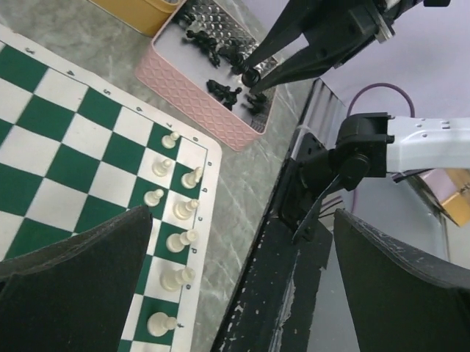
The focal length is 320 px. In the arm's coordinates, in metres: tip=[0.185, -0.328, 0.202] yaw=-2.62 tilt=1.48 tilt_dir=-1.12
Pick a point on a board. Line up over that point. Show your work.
Board: pixel (52, 137)
Going straight down, the gripper lands at: (111, 287)
Offset right in the picture ≈ -0.084 m
Offset up in the picture ≈ 0.116 m
Picture right, in the arm's axes = (cos(yaw), sin(yaw)) = (cos(-2.62), sin(-2.62)) = (-0.867, -0.498)
Picture up, in the arm's axes = (-sin(yaw), cos(yaw)) = (0.498, -0.867)
Move = offset right × picture right + offset up × picture up = -0.084 × (-0.867, -0.498) + 0.116 × (0.498, -0.867) = (0.131, -0.059) m
New position = tip + move = (0.185, -0.328) + (0.131, -0.059) = (0.316, -0.387) m
Distance to move = √(0.131² + (-0.059)²) = 0.144 m
Lined up to begin with (within 0.02 m)? 0.144 ≥ 0.02, so no
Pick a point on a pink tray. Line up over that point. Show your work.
Pink tray: pixel (175, 70)
Going straight down, the gripper lands at: (111, 287)
Offset right in the picture ≈ -0.004 m
Offset up in the picture ≈ 0.224 m
Picture right, in the arm's axes = (cos(yaw), sin(yaw)) = (cos(-2.62), sin(-2.62)) = (-0.867, -0.498)
Picture up, in the arm's axes = (-sin(yaw), cos(yaw)) = (0.498, -0.867)
Move = offset right × picture right + offset up × picture up = -0.004 × (-0.867, -0.498) + 0.224 × (0.498, -0.867) = (0.115, -0.192) m
New position = tip + move = (0.185, -0.328) + (0.115, -0.192) = (0.300, -0.520) m
Distance to move = √(0.115² + (-0.192)²) = 0.224 m
Lined up to begin with (within 0.02 m)? 0.224 ≥ 0.02, so no
